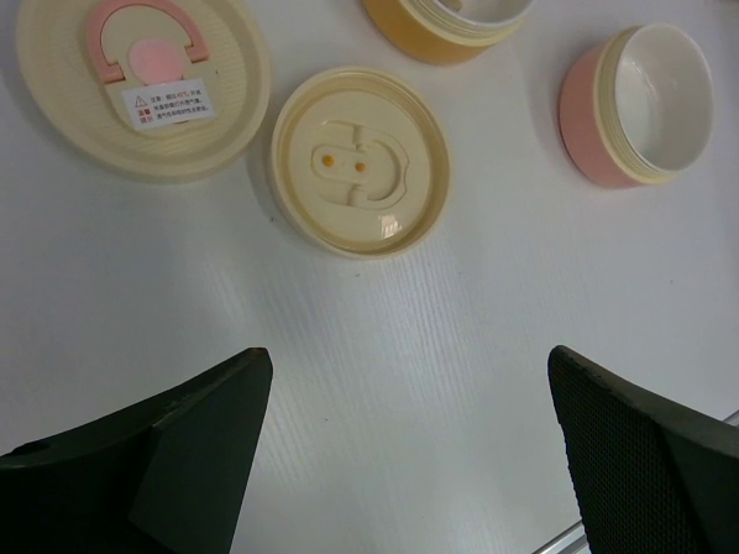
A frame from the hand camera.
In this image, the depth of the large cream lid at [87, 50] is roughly 23.1 cm.
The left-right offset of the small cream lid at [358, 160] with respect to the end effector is 2.9 cm to the left.
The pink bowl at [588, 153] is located 28.3 cm from the end effector's fingertips.
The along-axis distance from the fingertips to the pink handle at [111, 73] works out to 15.1 cm.
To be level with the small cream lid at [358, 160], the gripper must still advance 17.8 cm.
